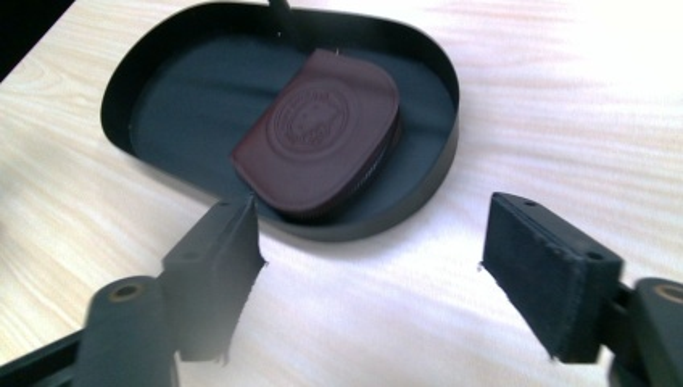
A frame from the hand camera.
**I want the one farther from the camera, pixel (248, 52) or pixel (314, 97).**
pixel (248, 52)

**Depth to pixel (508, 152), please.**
approx. 20.2 cm

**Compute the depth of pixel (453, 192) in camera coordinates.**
approx. 20.2 cm

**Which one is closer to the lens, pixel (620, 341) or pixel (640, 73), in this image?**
pixel (620, 341)

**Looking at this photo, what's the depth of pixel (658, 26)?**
approx. 20.6 cm

